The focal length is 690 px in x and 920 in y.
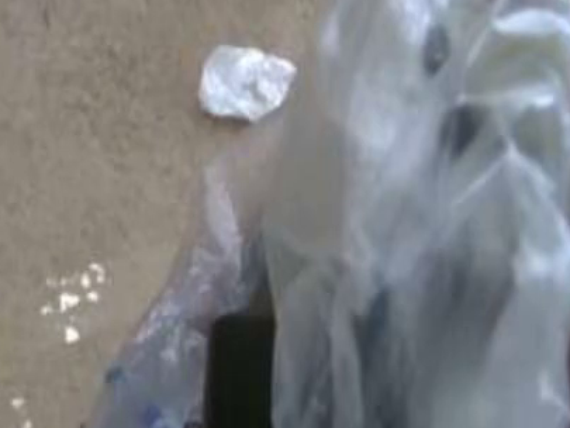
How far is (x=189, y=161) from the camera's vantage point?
62.1 cm

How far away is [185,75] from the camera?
65.2cm

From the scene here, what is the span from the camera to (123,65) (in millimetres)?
625

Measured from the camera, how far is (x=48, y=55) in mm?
594

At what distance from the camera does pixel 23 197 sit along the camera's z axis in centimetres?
53.5

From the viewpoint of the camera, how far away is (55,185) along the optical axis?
1.807ft

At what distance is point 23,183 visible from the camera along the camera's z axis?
540 millimetres

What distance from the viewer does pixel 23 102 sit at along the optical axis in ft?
1.859

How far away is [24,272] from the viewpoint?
0.512 metres
